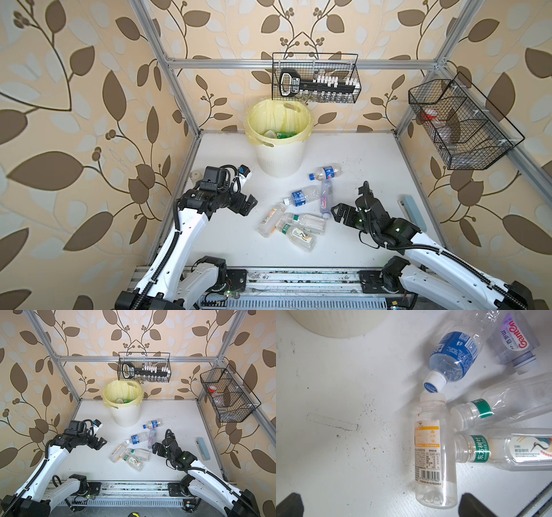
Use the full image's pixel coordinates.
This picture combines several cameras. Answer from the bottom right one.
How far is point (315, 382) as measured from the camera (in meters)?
0.247

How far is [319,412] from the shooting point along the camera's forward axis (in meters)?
0.242

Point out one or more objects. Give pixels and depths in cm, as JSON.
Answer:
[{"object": "orange-labelled bottle", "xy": [432, 452], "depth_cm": 22.9}]

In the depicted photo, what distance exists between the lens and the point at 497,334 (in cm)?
32.3

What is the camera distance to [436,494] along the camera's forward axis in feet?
0.728

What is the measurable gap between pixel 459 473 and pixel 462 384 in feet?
0.486

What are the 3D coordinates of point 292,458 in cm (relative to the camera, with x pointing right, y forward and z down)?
(-19.0, 22.0, 6.7)

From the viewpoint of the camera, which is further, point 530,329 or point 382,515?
point 530,329

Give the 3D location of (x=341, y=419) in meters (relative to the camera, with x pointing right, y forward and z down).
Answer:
(-0.122, 0.250, 0.010)

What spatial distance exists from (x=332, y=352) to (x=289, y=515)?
0.844 ft

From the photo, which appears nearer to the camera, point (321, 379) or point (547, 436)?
point (321, 379)

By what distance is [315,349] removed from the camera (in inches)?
10.04

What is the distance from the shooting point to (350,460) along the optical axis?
0.245 metres

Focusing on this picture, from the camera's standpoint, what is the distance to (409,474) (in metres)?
0.270

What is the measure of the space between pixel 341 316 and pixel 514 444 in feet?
0.997

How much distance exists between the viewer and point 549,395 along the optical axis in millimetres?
287

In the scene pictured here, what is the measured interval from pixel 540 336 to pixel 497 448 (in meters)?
0.273

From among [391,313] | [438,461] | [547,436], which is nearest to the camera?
[438,461]
